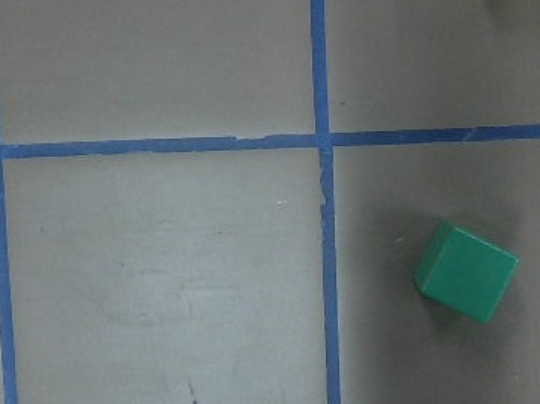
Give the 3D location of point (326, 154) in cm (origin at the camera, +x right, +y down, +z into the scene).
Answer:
(4.1, -3.4, 49.9)

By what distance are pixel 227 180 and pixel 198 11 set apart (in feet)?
0.398

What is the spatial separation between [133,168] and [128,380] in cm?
15.8

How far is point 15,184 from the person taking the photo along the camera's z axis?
20.50 inches

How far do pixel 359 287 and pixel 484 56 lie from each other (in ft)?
0.614

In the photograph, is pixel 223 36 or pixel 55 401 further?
pixel 55 401

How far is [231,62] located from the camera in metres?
0.499

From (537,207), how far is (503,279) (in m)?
0.077

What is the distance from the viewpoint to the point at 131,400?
0.530 metres

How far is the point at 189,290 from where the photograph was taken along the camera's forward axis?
1.699 feet

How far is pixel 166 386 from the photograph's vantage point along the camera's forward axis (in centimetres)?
52.7

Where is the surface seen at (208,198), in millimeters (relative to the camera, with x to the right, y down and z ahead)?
(-44, -3, 510)

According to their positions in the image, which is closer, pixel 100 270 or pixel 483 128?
pixel 483 128

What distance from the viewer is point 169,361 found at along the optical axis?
52.5 centimetres

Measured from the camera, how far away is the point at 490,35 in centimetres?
48.1

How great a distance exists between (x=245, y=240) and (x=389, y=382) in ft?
0.489

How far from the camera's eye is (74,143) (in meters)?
0.514

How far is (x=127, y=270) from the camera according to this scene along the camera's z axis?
520 millimetres

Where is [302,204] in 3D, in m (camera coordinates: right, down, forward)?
(0.024, 0.002, 0.505)

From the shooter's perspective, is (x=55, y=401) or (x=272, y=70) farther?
(x=55, y=401)

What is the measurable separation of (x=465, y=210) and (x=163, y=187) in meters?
0.218
